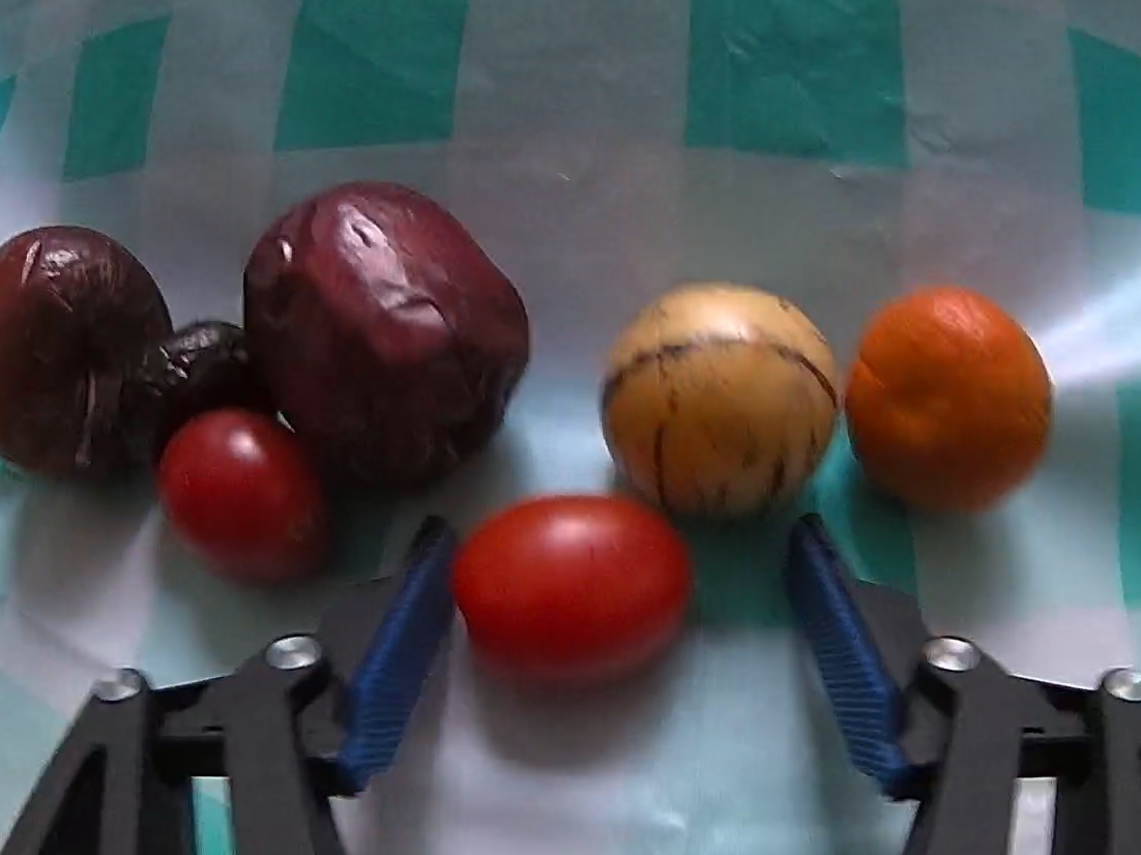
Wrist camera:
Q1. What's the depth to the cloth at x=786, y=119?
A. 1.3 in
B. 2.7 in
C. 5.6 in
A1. C

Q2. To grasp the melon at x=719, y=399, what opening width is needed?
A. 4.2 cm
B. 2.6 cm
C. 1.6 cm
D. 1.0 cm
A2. A

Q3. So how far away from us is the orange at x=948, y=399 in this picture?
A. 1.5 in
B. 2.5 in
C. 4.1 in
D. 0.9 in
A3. C

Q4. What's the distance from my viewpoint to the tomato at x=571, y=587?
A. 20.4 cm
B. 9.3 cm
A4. B

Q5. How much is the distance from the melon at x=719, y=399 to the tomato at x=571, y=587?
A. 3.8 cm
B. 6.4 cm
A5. A

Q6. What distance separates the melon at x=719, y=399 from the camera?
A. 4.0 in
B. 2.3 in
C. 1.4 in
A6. A

